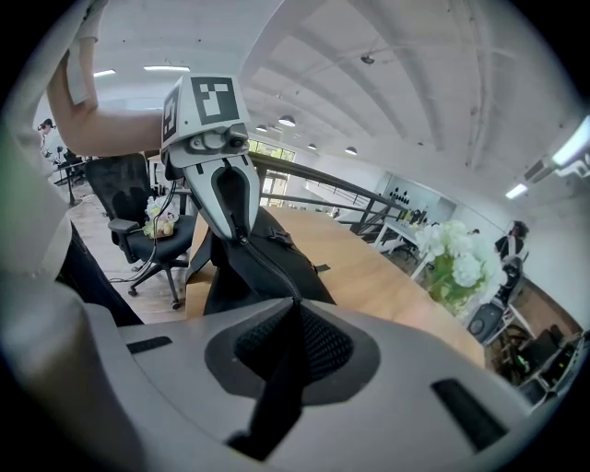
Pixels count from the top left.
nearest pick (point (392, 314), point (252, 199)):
point (252, 199)
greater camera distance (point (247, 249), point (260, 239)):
point (260, 239)
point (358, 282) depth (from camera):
0.405 m
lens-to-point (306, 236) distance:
0.583 m
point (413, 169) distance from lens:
3.970 m
